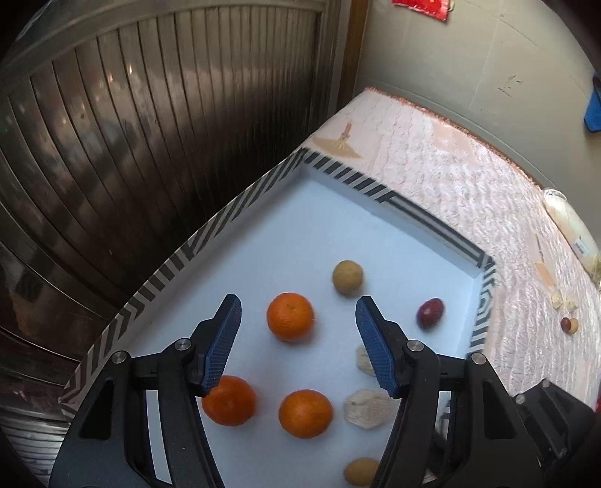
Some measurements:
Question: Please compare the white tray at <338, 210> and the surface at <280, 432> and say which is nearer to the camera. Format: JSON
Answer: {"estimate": "surface at <280, 432>"}

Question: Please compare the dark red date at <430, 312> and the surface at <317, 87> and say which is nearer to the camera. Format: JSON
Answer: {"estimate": "dark red date at <430, 312>"}

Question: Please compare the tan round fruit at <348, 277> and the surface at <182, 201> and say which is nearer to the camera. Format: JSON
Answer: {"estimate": "tan round fruit at <348, 277>"}

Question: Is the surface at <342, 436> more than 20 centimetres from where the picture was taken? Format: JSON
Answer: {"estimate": false}

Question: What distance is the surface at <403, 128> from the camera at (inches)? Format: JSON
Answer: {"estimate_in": 13.9}

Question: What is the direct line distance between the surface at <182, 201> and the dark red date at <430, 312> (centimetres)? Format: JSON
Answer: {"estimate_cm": 31.7}

